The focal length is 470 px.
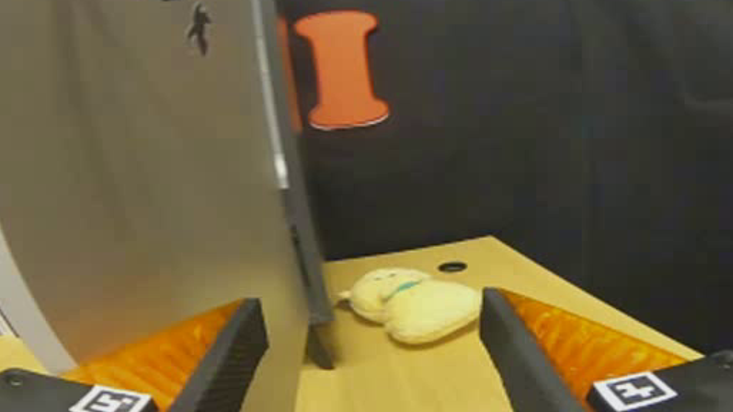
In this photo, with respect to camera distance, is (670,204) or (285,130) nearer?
(285,130)

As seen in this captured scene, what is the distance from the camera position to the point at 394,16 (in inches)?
42.55

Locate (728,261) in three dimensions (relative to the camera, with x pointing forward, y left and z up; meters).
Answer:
(0.919, -0.909, -0.201)

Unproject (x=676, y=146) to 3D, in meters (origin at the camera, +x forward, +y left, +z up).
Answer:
(0.985, -0.784, 0.145)

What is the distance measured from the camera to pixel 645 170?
1.080 metres

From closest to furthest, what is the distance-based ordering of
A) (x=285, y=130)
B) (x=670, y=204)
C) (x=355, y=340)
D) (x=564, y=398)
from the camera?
(x=564, y=398) < (x=285, y=130) < (x=355, y=340) < (x=670, y=204)

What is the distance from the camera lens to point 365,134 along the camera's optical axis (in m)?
1.143

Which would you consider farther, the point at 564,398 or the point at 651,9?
the point at 651,9

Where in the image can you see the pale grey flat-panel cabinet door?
[111, 156]

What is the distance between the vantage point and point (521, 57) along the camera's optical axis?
3.734 ft

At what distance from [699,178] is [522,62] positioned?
1.944ft

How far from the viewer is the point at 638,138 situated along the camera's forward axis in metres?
1.076

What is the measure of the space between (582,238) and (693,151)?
0.443 m

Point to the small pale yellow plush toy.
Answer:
(418, 308)

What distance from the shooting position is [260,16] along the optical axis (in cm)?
46.9

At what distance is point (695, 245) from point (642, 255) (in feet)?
0.557

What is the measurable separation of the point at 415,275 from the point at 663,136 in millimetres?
784

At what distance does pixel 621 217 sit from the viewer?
1174 millimetres

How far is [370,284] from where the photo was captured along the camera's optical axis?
2.560ft
